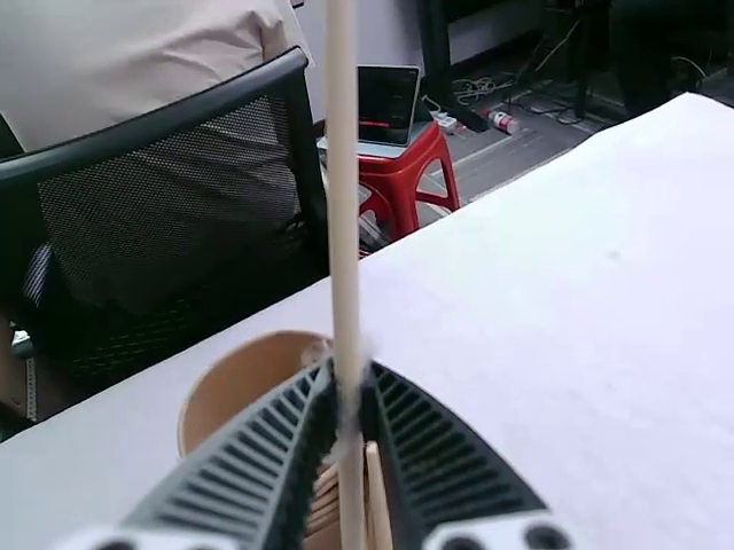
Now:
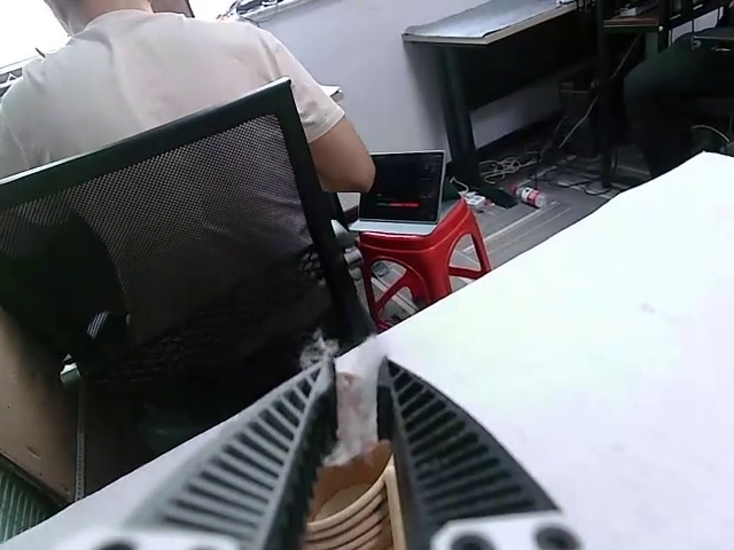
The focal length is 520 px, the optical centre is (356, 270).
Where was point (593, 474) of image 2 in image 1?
[548, 424]
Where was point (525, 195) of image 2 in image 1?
[498, 120]
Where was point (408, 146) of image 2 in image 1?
[381, 57]
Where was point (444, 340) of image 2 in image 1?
[409, 281]
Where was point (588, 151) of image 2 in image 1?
[564, 76]
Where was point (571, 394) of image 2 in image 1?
[533, 343]
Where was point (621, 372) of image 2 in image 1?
[583, 323]
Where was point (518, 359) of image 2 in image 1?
[483, 304]
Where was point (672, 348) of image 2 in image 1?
[636, 301]
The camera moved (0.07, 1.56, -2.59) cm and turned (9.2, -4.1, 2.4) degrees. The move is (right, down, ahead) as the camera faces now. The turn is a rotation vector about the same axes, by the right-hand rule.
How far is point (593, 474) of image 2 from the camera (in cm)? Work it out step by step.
Match in image 1: (548, 424)
Lens distortion: small
Without the rotation = (548, 424) rotated by (-9.2, 4.1, -2.4) degrees = (614, 517)
Disparity in y = 517 - 474 = 43 px
Pixels from centre = 517 - 270 = 247 px
Depth = (focal length * move down - pixels from centre * move ahead) / disparity = (520 * 1.56 - 247 * (-2.59)) / 43 = (811.2 - (-639.73)) / 43 = 1450.93 / 43 = 33.7 cm
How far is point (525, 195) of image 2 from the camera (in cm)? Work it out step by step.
Match in image 1: (498, 120)
Lens distortion: small
Without the rotation = (498, 120) rotated by (-9.2, 4.1, -2.4) degrees = (529, 198)
Disparity in x = 529 - 525 = 4 px, too small to triangulate
Depth ≈ 207.2 cm
